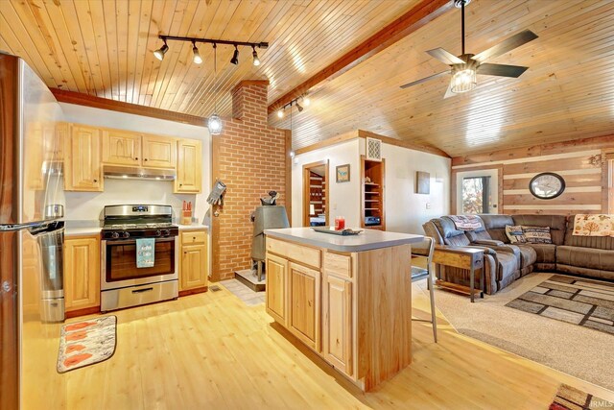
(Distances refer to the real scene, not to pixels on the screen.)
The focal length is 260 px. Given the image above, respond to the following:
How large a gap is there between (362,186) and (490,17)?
9.48 feet

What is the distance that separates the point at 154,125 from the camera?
147 inches

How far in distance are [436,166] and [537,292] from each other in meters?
3.67

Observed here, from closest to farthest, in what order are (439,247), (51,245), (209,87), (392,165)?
(51,245) < (439,247) < (209,87) < (392,165)

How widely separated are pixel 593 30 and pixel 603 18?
0.53ft

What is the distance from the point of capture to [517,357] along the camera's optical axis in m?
2.09

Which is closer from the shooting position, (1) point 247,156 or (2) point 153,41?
(2) point 153,41

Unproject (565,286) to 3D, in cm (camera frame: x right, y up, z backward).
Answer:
(379, -120, -380)

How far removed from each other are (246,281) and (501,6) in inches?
179

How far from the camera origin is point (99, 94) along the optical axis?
3996 millimetres

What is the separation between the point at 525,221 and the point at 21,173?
6.97m

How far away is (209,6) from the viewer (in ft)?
8.20

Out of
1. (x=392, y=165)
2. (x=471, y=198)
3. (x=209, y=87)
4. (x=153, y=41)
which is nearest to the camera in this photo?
(x=153, y=41)

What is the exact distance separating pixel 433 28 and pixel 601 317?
12.3ft

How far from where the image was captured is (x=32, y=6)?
2.19 m

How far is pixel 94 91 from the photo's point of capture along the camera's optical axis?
12.6 ft

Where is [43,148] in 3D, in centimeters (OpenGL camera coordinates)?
(-126, 27, -124)

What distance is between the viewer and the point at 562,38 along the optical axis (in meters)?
3.08

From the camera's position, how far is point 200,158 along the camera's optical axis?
3840 mm

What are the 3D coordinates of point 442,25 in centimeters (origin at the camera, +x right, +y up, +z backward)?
(160, 211, -305)

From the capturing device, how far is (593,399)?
1626mm

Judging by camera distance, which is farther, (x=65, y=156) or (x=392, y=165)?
(x=392, y=165)
